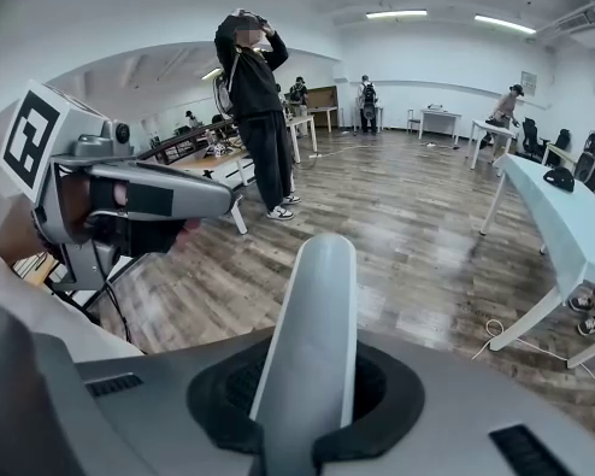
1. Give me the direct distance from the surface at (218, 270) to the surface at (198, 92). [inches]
331.3 inches.
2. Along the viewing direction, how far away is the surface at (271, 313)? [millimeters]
1123 millimeters.
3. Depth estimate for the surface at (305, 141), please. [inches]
173.9 inches.
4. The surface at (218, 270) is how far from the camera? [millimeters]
1490 millimeters.
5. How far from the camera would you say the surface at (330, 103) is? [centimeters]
495.6 centimeters.
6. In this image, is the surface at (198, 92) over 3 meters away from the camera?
Yes.
